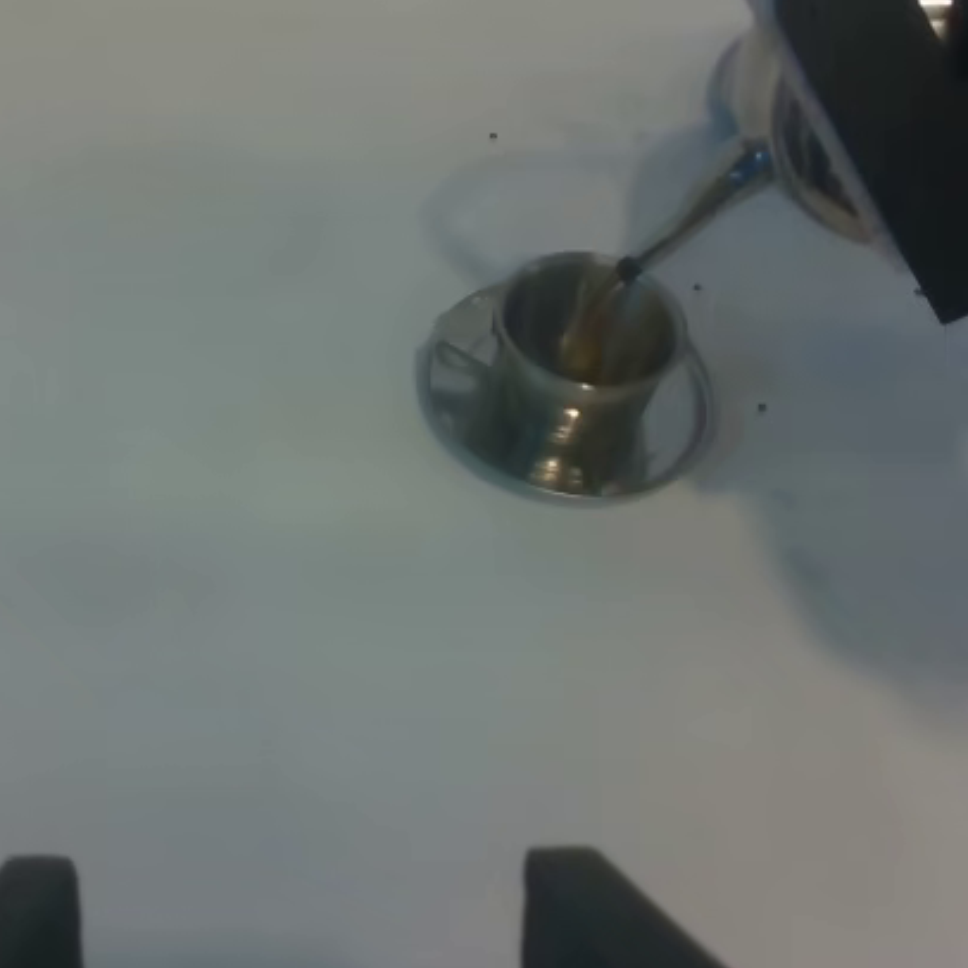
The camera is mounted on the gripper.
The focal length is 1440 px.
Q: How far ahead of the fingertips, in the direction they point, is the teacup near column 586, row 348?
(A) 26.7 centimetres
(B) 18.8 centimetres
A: A
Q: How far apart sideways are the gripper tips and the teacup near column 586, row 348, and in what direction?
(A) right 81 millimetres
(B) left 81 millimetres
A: A
